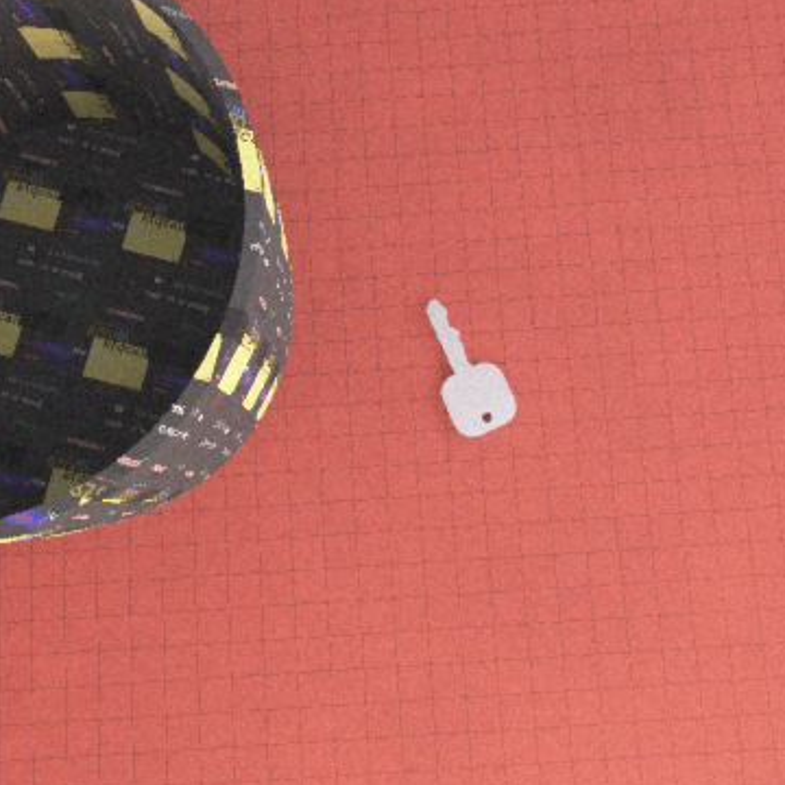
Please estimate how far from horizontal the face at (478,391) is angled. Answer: about 0°
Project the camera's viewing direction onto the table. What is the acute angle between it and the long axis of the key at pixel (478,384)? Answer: about 23°
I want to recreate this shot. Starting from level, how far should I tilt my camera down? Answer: about 84°
